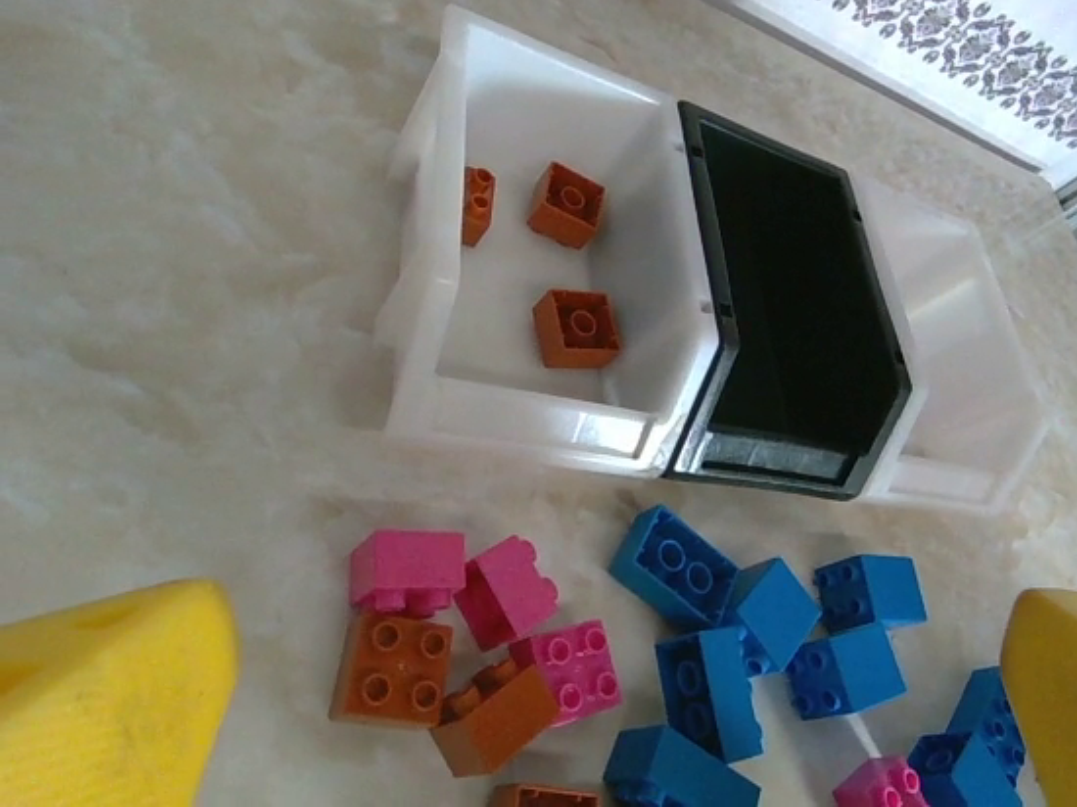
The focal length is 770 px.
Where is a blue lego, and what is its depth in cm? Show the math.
Pixel: (676, 572)
Opposite edges: (628, 533), (724, 610)
Span in pixels = √((724 - 628)² + (610 - 533)²) = 123 px
Real span ≈ 5.2 cm
Distance from the camera = focal length × real span / span in pixels = 770 × 5.2 / 123 = 32.6 cm
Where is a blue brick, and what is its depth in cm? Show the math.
Pixel: (842, 674)
Opposite edges: (791, 689), (896, 659)
Span in pixels = √((896 - 791)² + (689 - 659)²) = 109 px
Real span ≈ 5.1 cm
Distance from the camera = focal length × real span / span in pixels = 770 × 5.1 / 109 = 36.0 cm
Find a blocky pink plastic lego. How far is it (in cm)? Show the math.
Pixel: (572, 655)
Opposite edges: (554, 631), (580, 718)
Span in pixels = √((580 - 554)² + (718 - 631)²) = 91 px
Real span ≈ 3.2 cm
Distance from the camera = focal length × real span / span in pixels = 770 × 3.2 / 91 = 27.1 cm
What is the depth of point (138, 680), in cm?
7.6
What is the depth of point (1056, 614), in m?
0.08
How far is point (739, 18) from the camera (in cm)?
66.0
